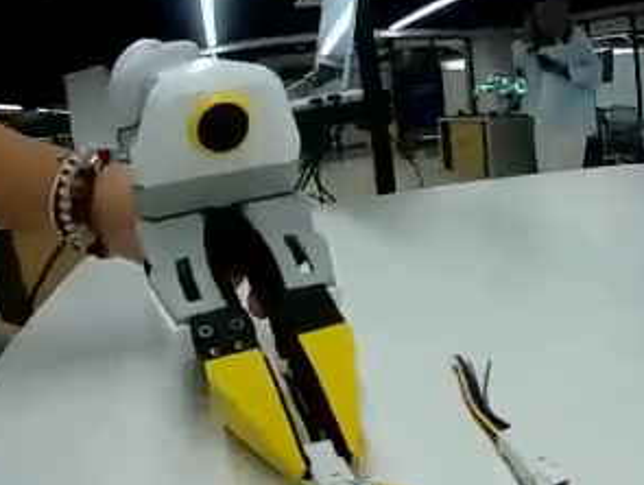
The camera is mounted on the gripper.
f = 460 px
Looking at this photo, is the spot at (433, 304) farther from the camera than the white joint at (332, 470)?
Yes.
distance camera the spot at (97, 79)
Answer in a sentence.
Its depth is about 228.1 inches.
Tell me by how much the spot at (191, 27) is farther from the camera than the spot at (367, 208). Tell me briefly.
192.0 inches farther.
For the log: distance between the white joint at (332, 470) and the spot at (97, 79)? Tell me briefly.
Approximately 274.4 inches.
How far back from the lens is the spot at (33, 372)? Tell me briefly.
Maybe 10.3 inches.
